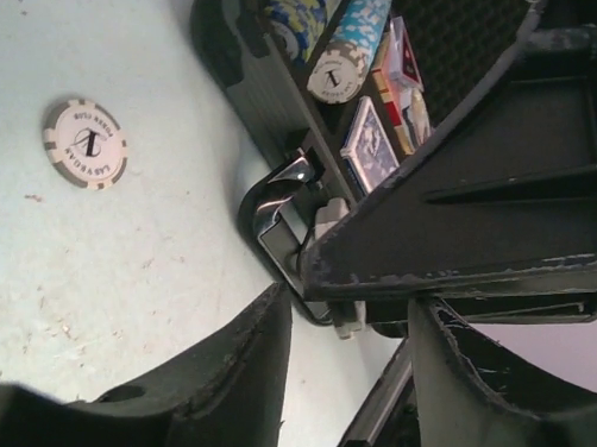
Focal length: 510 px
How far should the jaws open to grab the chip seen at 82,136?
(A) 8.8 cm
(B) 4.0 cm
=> (B) 4.0 cm
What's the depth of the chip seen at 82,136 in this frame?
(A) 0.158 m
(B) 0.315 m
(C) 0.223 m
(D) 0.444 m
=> (C) 0.223 m
